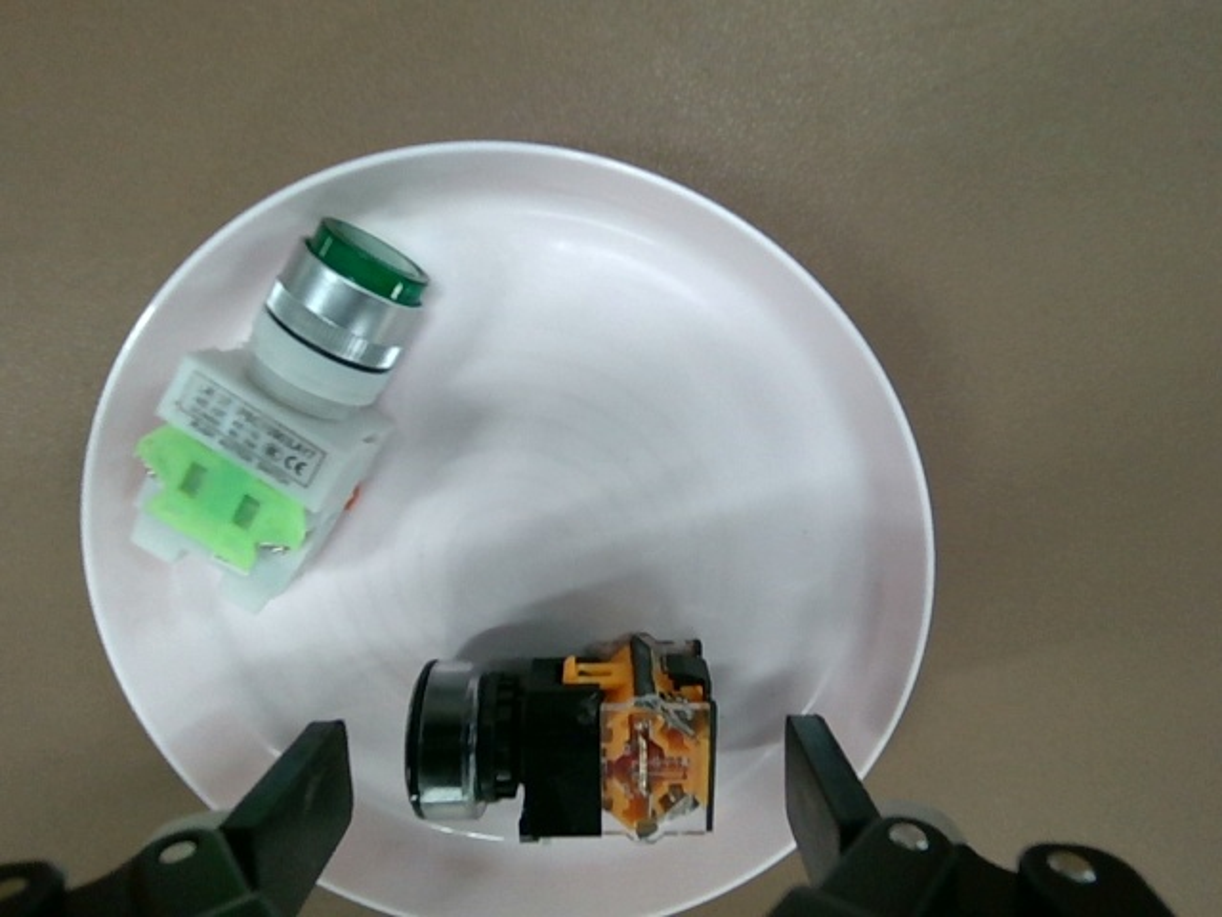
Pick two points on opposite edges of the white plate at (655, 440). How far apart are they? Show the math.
True size ≈ 18.0 cm
Opposite edges: (83, 530), (930, 530)
Size in the image = 930 - 83 = 847 px
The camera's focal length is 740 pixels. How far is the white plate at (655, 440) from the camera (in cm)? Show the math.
Distance from the camera = focal length * true size / size in the image = 740 * 18.0 / 847 = 15.7 cm
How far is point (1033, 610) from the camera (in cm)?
17.7
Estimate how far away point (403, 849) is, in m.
0.191
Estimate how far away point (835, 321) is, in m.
0.141
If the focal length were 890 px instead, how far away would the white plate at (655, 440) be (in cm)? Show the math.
Distance from the camera = focal length * true size / size in the image = 890 * 18.0 / 847 = 18.9 cm
